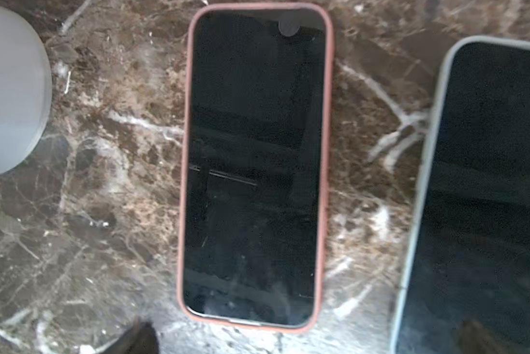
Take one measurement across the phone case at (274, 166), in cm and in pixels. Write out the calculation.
Real size ≈ 7.6 cm
Edge pixels: (181, 162), (327, 169)
Size in pixels = sqrt((327 - 181)^2 + (169 - 162)^2) = 146 px
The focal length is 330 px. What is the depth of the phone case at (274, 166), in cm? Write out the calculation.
Depth = focal length * real size / size in pixels = 330 * 7.6 / 146 = 17.2 cm
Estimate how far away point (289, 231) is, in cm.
16.1
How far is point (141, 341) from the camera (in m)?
0.087
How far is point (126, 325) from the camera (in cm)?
18.5
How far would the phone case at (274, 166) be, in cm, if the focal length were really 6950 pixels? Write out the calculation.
Depth = focal length * real size / size in pixels = 6950 * 7.6 / 146 = 361.8 cm
